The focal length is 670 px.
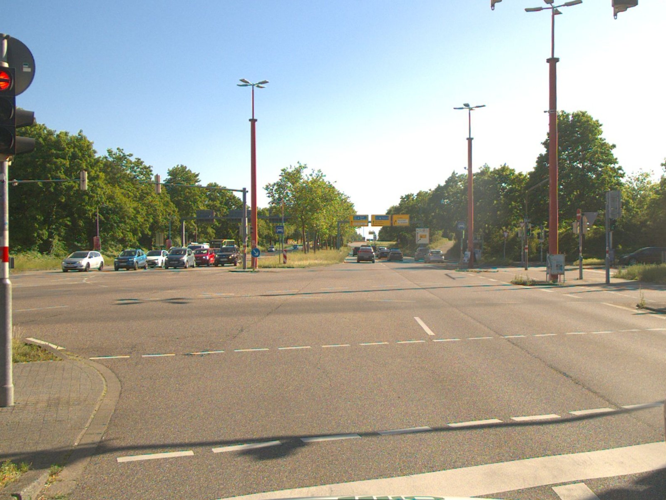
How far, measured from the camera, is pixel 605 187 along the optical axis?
6163cm

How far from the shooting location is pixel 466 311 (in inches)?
651

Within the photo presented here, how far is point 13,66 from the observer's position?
684 cm

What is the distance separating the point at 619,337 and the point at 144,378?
27.5 feet

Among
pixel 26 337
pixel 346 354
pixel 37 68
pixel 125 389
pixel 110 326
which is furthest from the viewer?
pixel 110 326

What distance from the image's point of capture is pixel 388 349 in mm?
10476

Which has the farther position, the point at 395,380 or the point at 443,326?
the point at 443,326

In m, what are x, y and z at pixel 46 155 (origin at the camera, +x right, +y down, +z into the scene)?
(-28.25, -8.89, 67.25)

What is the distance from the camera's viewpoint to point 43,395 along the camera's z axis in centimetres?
725

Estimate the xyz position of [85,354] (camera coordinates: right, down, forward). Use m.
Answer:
(-3.73, 1.50, 10.29)

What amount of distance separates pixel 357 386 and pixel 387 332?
4.99m

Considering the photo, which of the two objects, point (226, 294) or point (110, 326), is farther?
point (226, 294)

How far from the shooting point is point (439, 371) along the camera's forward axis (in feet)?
28.5

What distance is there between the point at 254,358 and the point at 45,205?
2314 inches

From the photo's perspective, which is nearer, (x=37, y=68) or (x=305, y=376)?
(x=37, y=68)

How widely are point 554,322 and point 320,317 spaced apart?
201 inches

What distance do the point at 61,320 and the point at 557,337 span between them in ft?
33.7

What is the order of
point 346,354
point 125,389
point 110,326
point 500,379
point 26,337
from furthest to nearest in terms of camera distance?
1. point 110,326
2. point 26,337
3. point 346,354
4. point 500,379
5. point 125,389

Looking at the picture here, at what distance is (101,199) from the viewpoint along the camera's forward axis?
69139 mm

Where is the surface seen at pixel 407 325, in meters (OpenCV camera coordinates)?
(1.52, 1.47, 13.68)

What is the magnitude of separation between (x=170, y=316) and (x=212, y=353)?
560 centimetres

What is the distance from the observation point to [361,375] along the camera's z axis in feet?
27.7

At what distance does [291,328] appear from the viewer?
1308cm
